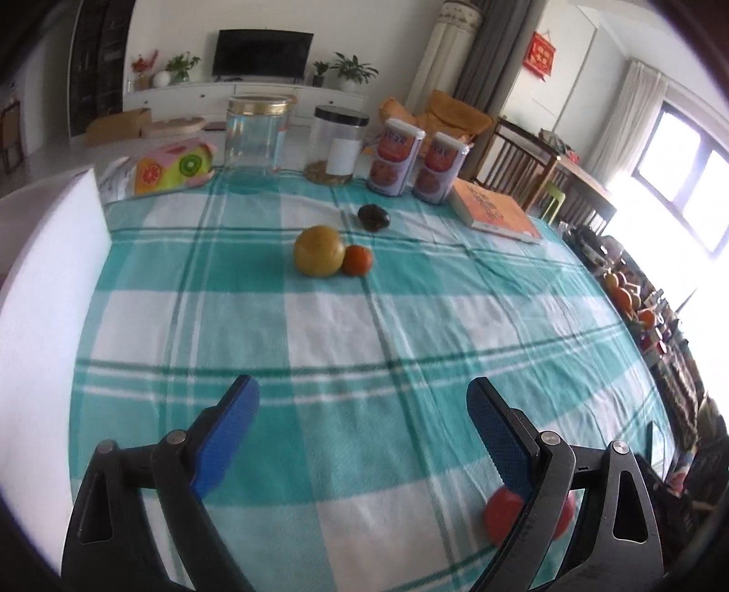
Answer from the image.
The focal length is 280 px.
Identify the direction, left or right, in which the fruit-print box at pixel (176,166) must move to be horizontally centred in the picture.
right
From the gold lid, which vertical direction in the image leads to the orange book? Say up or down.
down
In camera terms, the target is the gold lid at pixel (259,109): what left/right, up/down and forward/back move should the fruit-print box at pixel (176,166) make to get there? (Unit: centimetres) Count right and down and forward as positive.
[12.0, -6.4, -0.6]
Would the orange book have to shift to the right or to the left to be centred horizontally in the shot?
left
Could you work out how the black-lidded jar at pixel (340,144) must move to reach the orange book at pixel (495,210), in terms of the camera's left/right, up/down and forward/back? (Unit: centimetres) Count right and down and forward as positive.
[28.6, 5.0, 11.7]
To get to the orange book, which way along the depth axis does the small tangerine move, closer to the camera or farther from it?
farther
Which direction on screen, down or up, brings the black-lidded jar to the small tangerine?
down
